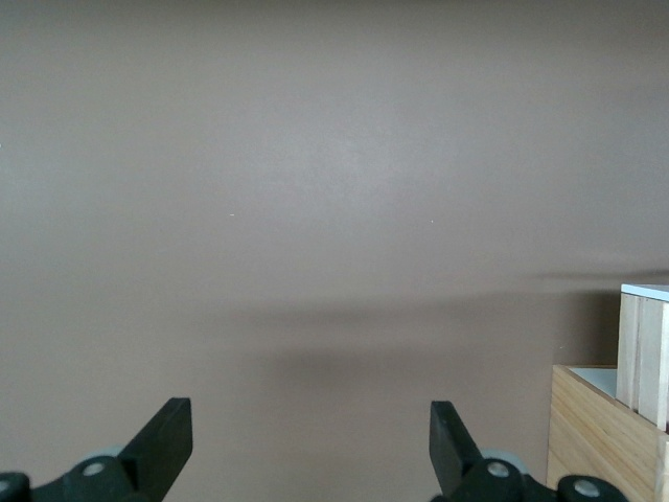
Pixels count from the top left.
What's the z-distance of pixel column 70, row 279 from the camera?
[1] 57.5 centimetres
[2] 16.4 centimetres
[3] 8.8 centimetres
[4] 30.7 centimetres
1

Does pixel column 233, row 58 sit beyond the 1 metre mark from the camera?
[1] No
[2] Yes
1

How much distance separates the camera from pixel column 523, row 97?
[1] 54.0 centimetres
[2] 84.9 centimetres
1

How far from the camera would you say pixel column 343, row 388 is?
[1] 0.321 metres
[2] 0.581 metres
2

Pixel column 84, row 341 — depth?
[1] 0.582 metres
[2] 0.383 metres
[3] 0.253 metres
1

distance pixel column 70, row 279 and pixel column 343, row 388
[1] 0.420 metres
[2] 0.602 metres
1

